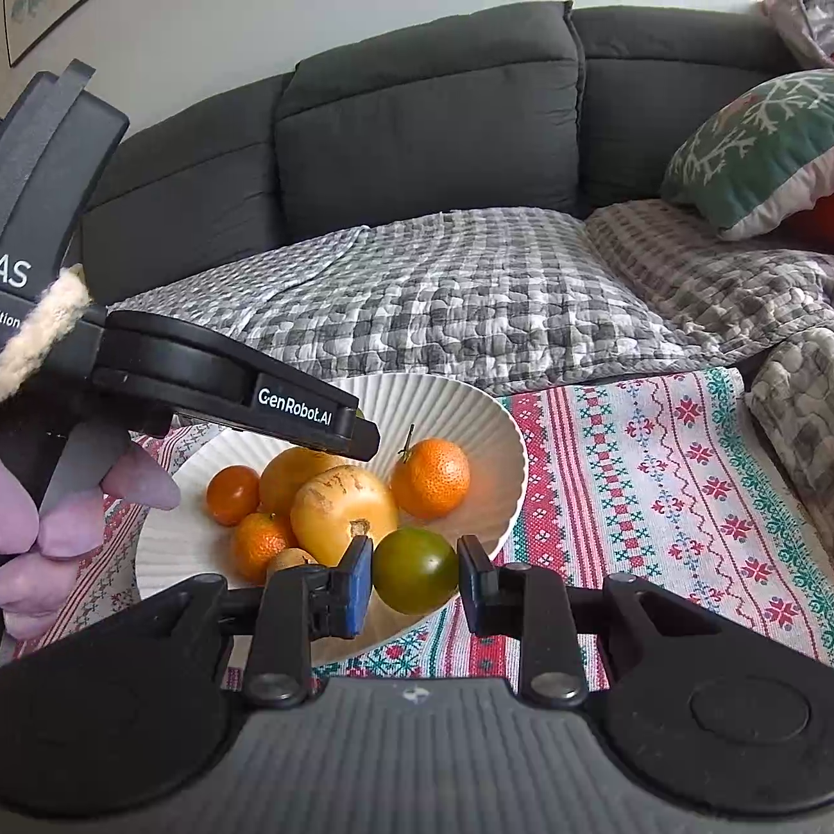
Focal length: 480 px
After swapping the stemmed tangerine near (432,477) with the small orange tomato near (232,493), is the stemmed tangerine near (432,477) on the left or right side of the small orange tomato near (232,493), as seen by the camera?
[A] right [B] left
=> [B]
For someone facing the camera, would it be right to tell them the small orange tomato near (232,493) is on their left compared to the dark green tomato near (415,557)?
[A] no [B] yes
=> [A]
